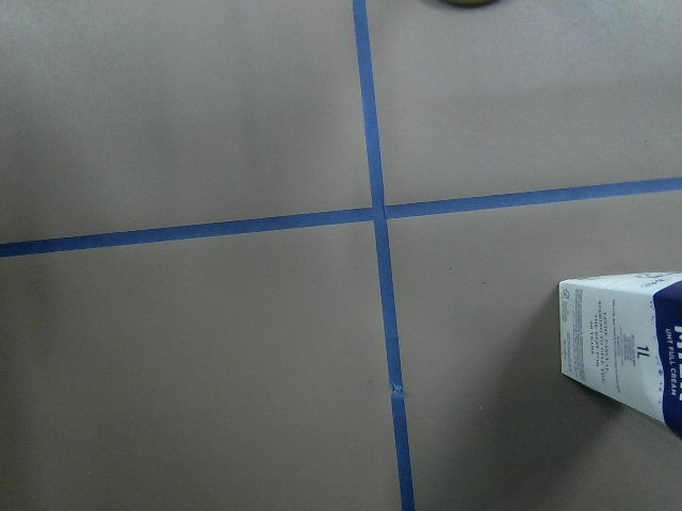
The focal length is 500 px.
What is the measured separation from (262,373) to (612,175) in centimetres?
30.0

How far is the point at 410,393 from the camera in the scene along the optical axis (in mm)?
373

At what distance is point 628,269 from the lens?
0.372 metres

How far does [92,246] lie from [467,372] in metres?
0.295

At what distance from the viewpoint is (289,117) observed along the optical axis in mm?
367

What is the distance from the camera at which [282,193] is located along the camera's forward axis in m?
0.368

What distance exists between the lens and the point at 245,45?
365 mm

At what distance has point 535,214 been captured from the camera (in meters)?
0.370

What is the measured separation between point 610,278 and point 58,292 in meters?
0.398

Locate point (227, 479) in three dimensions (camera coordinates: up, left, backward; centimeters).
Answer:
(-16.7, 8.6, -37.3)

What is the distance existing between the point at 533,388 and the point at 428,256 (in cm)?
12.7

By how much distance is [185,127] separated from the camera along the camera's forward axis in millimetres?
366

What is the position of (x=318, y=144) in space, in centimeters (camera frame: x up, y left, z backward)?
(8.5, 1.7, -36.7)

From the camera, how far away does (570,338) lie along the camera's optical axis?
1.169 feet

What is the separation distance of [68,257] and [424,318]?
10.58 inches

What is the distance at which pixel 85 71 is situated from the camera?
364 mm

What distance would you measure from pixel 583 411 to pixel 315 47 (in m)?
0.339

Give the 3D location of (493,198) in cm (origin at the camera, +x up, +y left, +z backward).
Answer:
(4.5, -11.4, -37.0)
